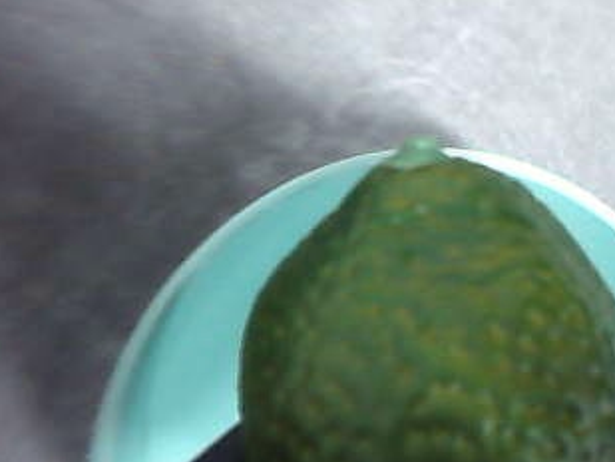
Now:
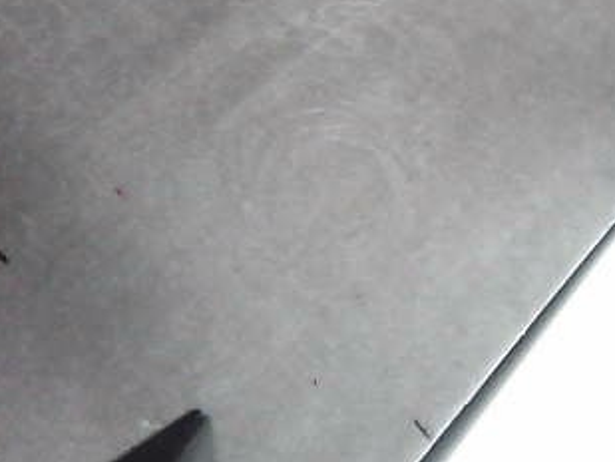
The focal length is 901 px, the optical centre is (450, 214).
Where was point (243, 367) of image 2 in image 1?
out of view
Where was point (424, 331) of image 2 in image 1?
out of view
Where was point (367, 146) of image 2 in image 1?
hidden
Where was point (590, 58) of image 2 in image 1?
out of view
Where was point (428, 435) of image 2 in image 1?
out of view
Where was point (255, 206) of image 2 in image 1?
out of view
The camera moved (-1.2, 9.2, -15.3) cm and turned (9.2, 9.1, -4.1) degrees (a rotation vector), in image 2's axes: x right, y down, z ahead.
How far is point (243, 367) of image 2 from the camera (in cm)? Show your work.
Same point in image 1: out of view, so can't triangulate
Depth ≈ 32.0 cm
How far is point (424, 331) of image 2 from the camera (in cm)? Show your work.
Same point in image 1: out of view, so can't triangulate
Depth ≈ 35.6 cm
